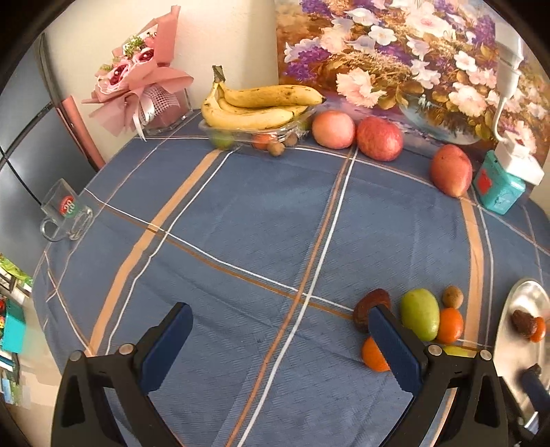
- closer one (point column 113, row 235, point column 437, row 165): Point column 437, row 165.
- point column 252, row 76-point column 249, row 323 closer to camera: Point column 249, row 323.
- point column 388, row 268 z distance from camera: 0.20 m.
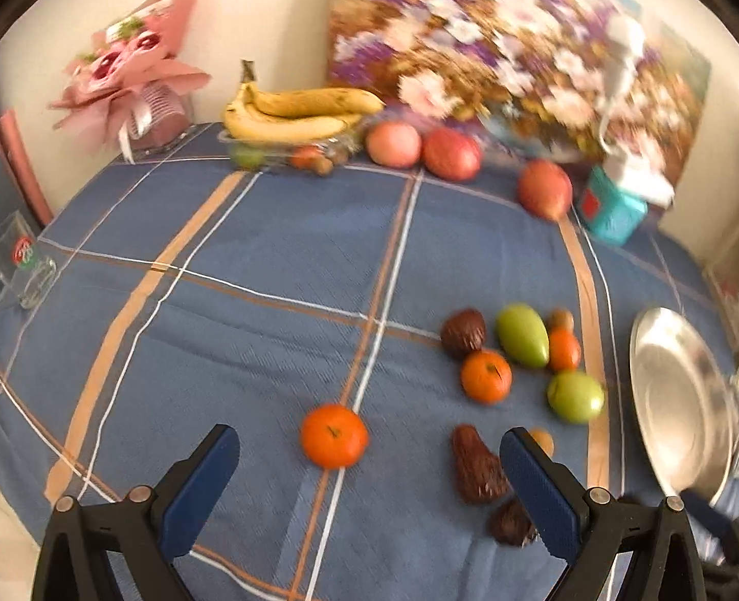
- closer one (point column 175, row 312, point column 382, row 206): Point column 175, row 312.
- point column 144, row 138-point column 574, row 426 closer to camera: Point column 574, row 426.
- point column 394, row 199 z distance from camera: 0.34 m.
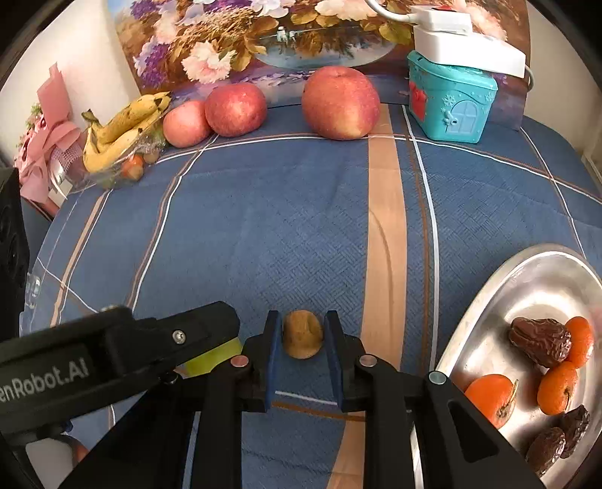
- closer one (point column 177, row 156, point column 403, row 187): Point column 403, row 187.
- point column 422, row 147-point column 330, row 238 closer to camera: Point column 330, row 238.
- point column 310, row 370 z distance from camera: 0.12 m.
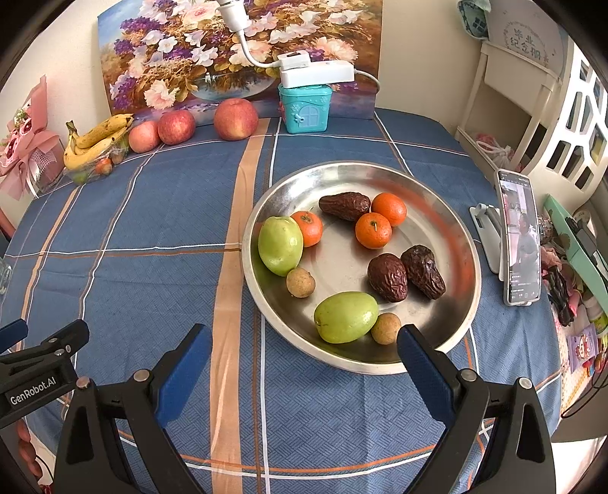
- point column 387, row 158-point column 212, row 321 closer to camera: Point column 212, row 321.
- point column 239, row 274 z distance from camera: 0.22 m.
